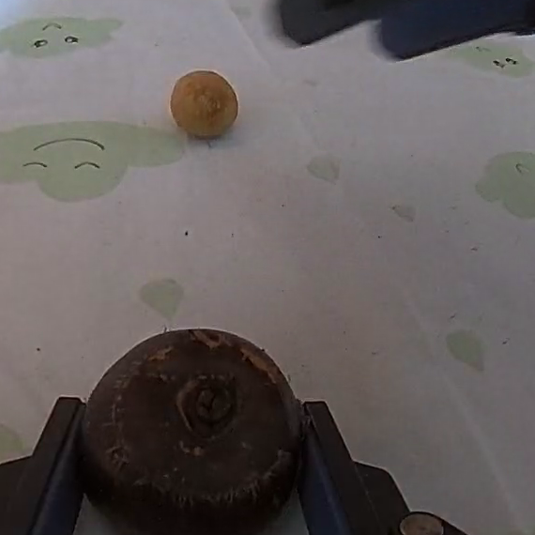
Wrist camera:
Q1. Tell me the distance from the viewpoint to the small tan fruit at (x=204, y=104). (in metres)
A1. 0.190 metres

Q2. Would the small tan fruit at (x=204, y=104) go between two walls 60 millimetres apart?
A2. Yep

